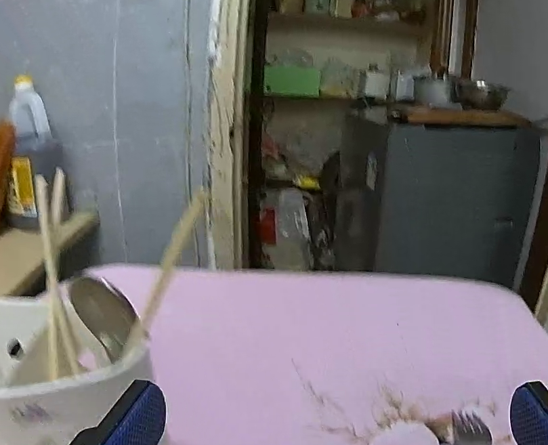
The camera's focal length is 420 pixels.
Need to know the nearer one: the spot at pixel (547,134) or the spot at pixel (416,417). The spot at pixel (416,417).
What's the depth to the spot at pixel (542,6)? 0.983 m.
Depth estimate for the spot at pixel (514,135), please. 1.031 m.
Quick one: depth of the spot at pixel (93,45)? 0.616 m.
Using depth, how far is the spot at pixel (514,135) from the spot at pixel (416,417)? 1.028 m.
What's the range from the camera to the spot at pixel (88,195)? 0.702 m.
